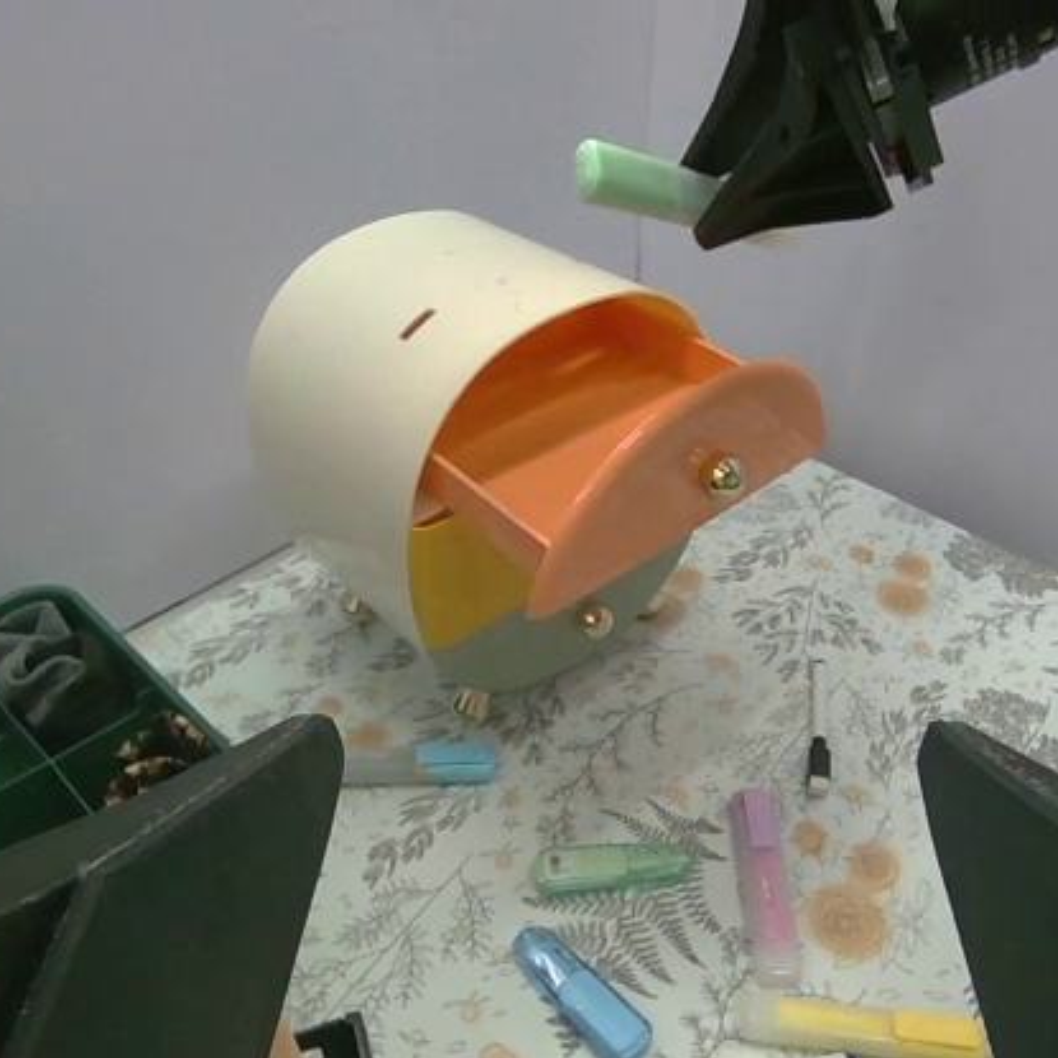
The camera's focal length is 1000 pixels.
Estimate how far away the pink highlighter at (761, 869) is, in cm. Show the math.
Actual size ≈ 11.4 cm
Edges: (749, 788), (780, 987)
Size in pixels = √((780 − 749)² + (987 − 788)²) = 201 px
Distance = focal length × actual size / size in pixels = 1000 × 11.4 / 201 = 56.7 cm
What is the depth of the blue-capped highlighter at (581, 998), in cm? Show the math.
Actual size ≈ 8.7 cm
Edges: (518, 934), (640, 1057)
Size in pixels = √((640 − 518)² + (1057 − 934)²) = 173 px
Distance = focal length × actual size / size in pixels = 1000 × 8.7 / 173 = 50.3 cm
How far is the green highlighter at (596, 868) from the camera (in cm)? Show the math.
Actual size ≈ 8.6 cm
Edges: (533, 873), (691, 863)
Size in pixels = √((691 − 533)² + (873 − 863)²) = 158 px
Distance = focal length × actual size / size in pixels = 1000 × 8.6 / 158 = 54.4 cm
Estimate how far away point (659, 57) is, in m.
0.817
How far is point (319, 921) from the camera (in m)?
0.518
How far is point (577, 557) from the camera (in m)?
0.441
